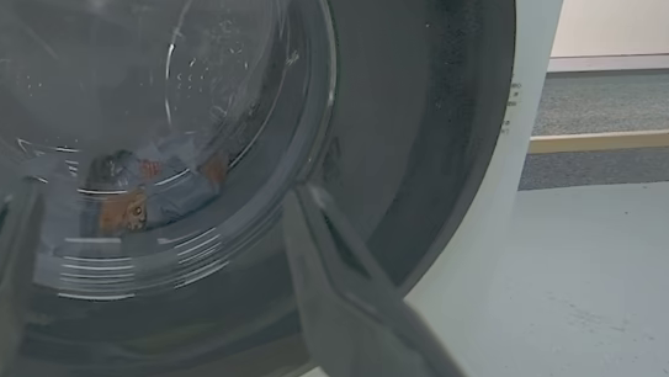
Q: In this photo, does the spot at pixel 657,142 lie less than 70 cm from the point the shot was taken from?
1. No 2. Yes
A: 1. No
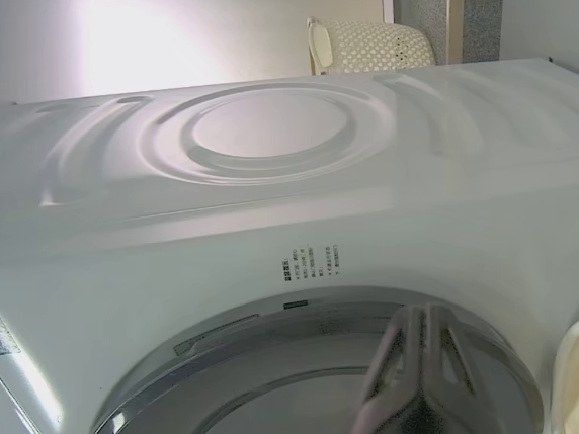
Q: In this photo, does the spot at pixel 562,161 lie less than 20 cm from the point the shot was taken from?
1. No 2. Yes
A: 1. No
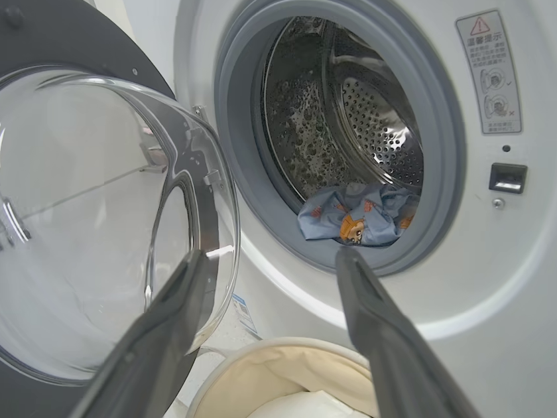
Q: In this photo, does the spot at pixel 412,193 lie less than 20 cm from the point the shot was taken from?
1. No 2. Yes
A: 1. No
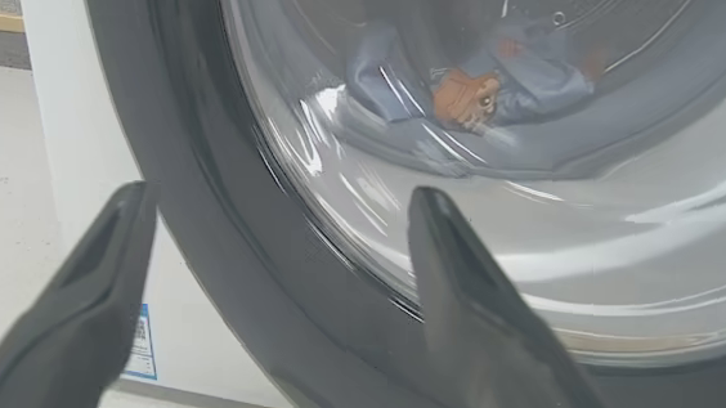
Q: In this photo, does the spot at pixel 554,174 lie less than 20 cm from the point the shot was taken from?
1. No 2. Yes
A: 1. No
